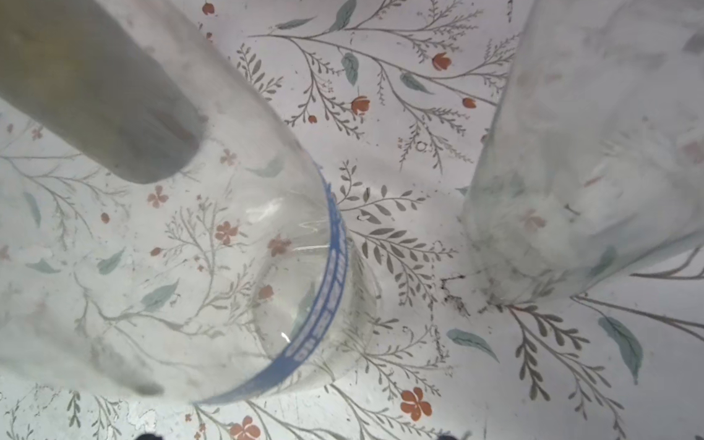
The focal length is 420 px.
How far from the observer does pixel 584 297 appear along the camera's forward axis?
0.216m

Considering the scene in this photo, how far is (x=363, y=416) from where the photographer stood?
21.0cm

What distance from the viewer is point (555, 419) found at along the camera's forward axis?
20.2 cm

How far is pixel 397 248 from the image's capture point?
234mm

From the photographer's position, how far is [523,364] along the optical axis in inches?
8.28

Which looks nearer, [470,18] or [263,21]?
[470,18]

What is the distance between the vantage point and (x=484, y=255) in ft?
0.690

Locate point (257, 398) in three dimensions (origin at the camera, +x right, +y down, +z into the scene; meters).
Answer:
(-0.052, 0.089, 0.217)

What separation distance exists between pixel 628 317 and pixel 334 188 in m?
0.155

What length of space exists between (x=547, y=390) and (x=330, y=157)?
0.158 meters

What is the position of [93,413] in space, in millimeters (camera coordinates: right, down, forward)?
(-153, 106, 224)

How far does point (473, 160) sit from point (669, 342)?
0.383 ft

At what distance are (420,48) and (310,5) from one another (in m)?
0.085

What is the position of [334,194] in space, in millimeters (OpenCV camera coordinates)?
(-12, -14, 246)

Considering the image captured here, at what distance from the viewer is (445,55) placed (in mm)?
266

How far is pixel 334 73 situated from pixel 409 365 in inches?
6.79

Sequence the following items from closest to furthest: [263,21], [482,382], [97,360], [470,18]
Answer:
[482,382] < [97,360] < [470,18] < [263,21]

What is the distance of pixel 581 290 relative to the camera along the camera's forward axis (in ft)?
0.661

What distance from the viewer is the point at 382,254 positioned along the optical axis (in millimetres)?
234

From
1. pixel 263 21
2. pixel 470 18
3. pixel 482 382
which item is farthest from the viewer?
pixel 263 21

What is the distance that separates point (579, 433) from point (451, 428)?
5.4 centimetres

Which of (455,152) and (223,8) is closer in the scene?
(455,152)

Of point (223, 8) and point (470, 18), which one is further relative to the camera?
point (223, 8)
